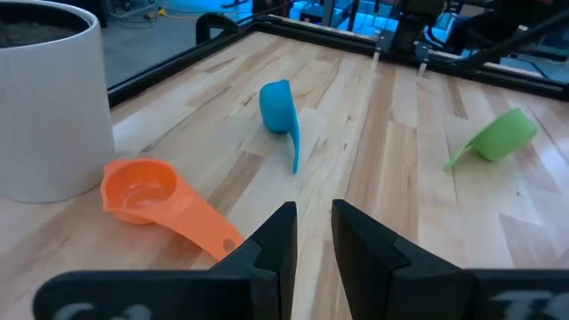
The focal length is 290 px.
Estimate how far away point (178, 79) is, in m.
0.473
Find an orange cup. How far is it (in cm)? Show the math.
Pixel: (148, 196)
Edge pixels: (104, 175), (236, 229)
Span in pixels = sqrt((236 - 104)**2 + (229 - 175)**2) = 143 px
True span ~ 12.2 cm
Depth = focal length * true span / span in pixels = 290 * 12.2 / 143 = 24.7 cm
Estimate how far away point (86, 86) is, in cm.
22.9
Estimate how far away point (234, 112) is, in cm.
41.3
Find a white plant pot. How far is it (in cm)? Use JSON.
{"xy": [56, 130], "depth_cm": 22.3}
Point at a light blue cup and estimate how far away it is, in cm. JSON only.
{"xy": [276, 96], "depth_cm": 34.9}
